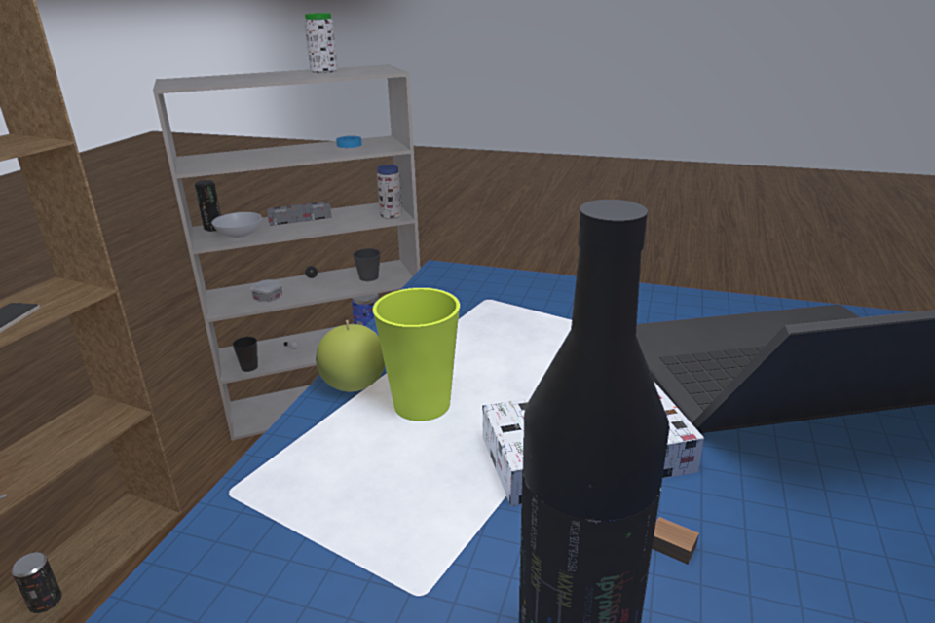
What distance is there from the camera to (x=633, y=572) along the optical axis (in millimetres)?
359

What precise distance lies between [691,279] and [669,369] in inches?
94.09

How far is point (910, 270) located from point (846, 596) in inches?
122.52

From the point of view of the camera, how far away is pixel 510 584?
0.48 m

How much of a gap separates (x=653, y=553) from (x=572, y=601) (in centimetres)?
16.7

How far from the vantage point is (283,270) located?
3145 millimetres

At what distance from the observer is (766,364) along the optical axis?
512 millimetres

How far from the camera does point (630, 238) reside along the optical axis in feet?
0.95

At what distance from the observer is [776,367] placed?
52.1cm

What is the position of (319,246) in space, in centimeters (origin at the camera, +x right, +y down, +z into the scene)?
(-76.0, -33.3, 340.8)

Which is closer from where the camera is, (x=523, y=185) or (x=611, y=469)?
(x=611, y=469)

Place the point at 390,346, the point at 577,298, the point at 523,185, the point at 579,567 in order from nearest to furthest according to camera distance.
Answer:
the point at 577,298 < the point at 579,567 < the point at 390,346 < the point at 523,185

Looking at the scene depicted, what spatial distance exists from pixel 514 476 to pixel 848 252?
3256 mm

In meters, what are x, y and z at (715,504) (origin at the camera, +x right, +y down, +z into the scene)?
(0.206, 0.161, 0.550)

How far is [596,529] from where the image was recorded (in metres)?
0.34

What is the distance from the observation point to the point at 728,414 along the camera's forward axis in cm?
60.1

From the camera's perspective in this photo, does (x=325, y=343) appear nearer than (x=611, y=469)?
No
